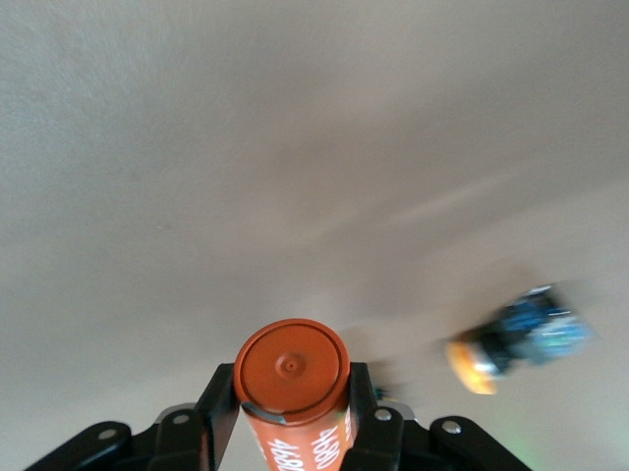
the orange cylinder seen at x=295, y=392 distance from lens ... 136 millimeters
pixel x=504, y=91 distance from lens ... 167 millimeters
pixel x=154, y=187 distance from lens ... 190 millimeters
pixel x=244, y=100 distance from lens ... 165 millimeters
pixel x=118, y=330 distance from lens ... 253 millimeters
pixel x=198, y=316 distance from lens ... 248 millimeters
